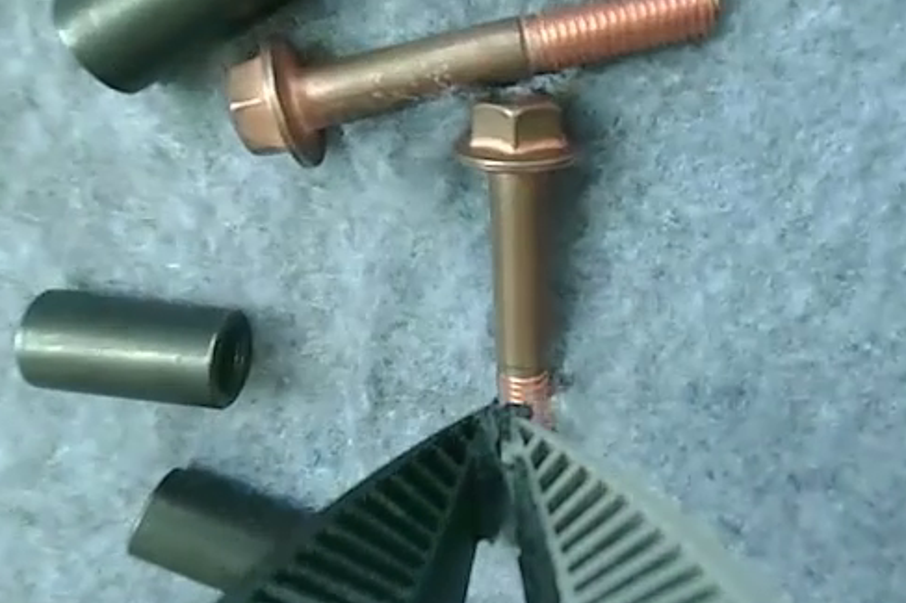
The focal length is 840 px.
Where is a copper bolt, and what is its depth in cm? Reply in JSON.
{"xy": [281, 101], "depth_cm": 12.3}
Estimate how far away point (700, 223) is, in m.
0.140
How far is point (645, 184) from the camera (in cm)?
13.9
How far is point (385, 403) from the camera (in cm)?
15.8
